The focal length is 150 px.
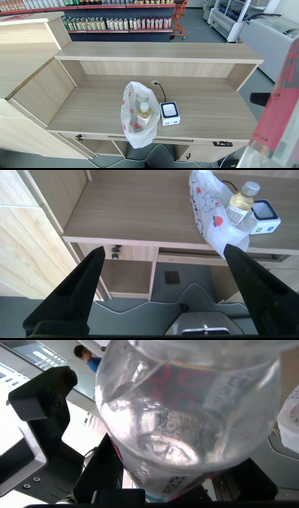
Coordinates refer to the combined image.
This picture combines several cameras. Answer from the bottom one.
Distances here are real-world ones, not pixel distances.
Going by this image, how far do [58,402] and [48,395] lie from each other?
0.011 meters

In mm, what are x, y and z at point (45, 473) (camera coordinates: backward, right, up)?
(-173, -119, -58)

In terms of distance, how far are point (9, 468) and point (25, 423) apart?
0.269 ft

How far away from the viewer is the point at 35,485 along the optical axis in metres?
0.179

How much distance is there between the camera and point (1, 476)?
0.545 feet

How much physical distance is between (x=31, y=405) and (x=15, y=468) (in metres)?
0.106

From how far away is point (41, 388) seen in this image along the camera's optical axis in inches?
4.44

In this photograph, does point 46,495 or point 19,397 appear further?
point 46,495

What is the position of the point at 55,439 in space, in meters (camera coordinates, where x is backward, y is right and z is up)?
(-0.166, -0.102, -0.019)

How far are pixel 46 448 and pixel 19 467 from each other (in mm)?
44

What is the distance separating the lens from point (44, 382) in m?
0.122

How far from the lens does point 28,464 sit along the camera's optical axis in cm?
16.3

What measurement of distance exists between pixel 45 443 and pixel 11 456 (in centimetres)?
5.1

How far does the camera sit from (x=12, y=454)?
0.547 ft

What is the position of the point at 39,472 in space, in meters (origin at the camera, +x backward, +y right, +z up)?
(-0.171, -0.125, -0.056)

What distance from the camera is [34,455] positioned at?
0.158 m

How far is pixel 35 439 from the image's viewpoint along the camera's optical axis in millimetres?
141

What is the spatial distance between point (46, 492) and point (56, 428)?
93 mm

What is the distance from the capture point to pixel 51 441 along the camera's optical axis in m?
0.160
